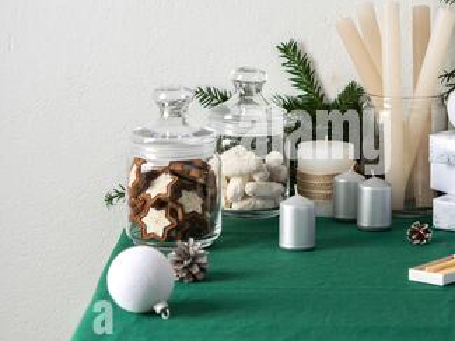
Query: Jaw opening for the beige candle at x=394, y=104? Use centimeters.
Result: A grasp on the beige candle at x=394, y=104 requires a jaw opening of about 2 cm.
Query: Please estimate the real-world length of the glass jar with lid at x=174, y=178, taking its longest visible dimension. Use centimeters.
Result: At full length, the glass jar with lid at x=174, y=178 measures close to 17 cm.
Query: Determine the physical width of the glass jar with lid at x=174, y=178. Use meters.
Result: The width of the glass jar with lid at x=174, y=178 is 0.10 m.
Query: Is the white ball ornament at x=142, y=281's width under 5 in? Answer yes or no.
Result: yes
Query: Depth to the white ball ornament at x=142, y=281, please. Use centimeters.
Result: The depth of the white ball ornament at x=142, y=281 is 152 cm.
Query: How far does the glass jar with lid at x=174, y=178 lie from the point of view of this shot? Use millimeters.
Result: The camera sees the glass jar with lid at x=174, y=178 at a depth of 1694 mm.
